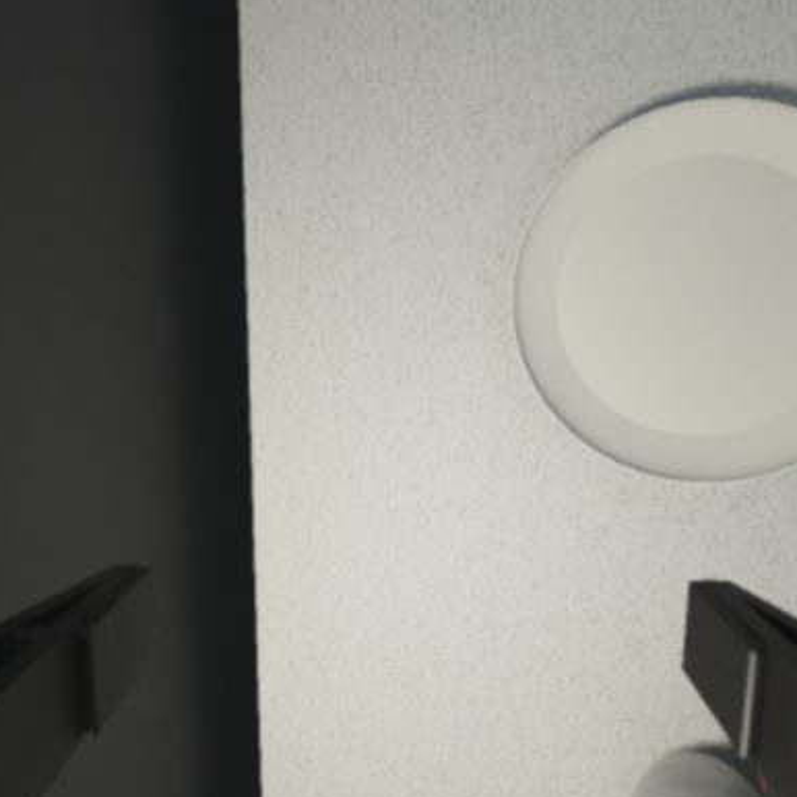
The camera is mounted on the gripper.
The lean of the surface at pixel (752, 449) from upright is 63°.
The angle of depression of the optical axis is 72°.
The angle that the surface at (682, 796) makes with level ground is 86°.
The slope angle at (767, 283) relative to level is 0°.
